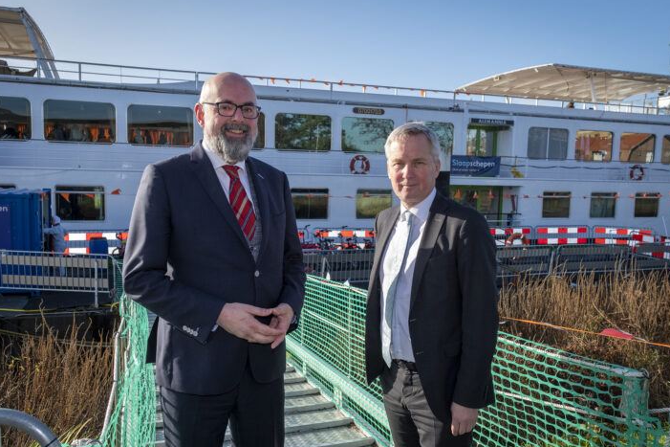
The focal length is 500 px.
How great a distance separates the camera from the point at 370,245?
13091mm

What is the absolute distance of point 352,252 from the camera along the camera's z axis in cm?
1067

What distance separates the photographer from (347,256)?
10.6m

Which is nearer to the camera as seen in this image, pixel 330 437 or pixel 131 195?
pixel 330 437

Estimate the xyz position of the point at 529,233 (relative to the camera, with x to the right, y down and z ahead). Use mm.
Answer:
(6539, 322, 16763)

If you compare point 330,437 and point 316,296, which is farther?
point 316,296

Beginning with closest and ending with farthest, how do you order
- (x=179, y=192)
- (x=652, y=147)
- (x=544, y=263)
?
(x=179, y=192)
(x=544, y=263)
(x=652, y=147)

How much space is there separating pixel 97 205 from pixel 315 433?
34.9 ft

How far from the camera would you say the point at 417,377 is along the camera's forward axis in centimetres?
234

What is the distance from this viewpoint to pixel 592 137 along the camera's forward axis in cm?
1856

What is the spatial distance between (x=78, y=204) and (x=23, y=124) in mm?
2356

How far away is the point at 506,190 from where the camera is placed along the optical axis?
17718 mm

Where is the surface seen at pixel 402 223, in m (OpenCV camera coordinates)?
(0.35, 0.00, 2.54)

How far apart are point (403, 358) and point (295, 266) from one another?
69 centimetres

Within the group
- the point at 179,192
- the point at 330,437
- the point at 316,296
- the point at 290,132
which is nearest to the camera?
the point at 179,192

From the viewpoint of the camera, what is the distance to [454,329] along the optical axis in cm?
227

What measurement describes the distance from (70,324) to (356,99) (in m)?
10.3

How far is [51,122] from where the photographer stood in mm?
12598

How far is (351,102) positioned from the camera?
15.4 metres

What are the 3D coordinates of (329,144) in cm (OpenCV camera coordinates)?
(-18, -245, 1534)

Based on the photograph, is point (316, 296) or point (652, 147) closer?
point (316, 296)

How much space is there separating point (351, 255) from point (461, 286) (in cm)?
830

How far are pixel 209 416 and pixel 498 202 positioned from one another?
56.3ft
